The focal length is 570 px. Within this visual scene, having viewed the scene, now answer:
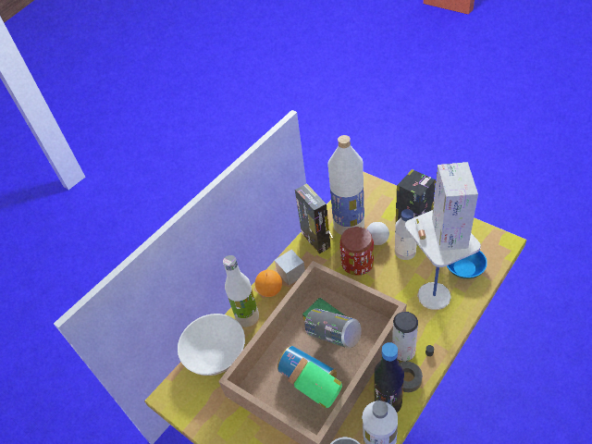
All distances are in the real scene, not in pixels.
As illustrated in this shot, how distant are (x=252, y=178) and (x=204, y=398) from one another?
684mm

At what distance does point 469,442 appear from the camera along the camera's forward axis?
176.2 centimetres

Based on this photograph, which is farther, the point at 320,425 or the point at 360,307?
the point at 360,307

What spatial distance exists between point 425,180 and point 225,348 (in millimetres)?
641

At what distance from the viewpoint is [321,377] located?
1168 millimetres

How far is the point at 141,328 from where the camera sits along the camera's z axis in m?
1.574

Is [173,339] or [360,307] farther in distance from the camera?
[173,339]

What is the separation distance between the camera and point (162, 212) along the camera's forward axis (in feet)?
8.468

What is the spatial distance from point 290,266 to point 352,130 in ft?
4.945

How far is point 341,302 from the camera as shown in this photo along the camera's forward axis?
1.426 metres

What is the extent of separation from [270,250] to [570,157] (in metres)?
1.475

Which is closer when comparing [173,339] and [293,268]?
[293,268]

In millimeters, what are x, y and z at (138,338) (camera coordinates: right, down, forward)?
(-438, 323, 1577)

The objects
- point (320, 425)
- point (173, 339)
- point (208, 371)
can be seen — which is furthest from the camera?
point (173, 339)

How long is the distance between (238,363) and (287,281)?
0.284 meters

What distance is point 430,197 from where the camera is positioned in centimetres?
144.0

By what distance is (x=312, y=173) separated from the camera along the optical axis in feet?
8.676

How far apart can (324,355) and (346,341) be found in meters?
0.119

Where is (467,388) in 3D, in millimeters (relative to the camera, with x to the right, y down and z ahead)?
(568, 550, 1879)

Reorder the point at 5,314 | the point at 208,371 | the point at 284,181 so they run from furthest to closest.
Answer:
the point at 5,314, the point at 284,181, the point at 208,371

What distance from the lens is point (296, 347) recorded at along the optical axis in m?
1.355

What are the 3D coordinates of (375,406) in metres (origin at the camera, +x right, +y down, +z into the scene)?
(0.152, 0.354, 1.089)

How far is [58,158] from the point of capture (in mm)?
2631
